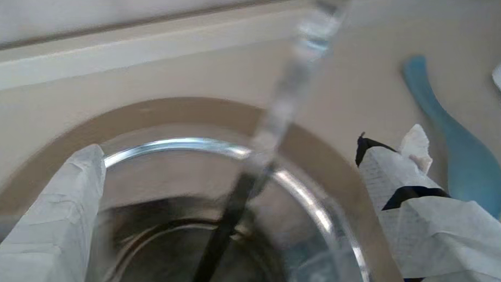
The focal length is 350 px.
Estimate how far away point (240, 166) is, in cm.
26.2
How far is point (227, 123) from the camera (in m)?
0.27
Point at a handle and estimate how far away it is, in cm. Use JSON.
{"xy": [284, 91], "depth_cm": 28.8}
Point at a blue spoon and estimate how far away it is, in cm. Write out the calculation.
Location: (458, 145)
Opposite edges: (401, 72), (500, 215)
Size in the image = sqrt((500 - 401)^2 + (215 - 72)^2) = 174 px
Physical size: about 13.3 cm
Depth = focal length * physical size / size in the image = 350 * 13.3 / 174 = 26.8 cm
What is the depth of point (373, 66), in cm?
29.9
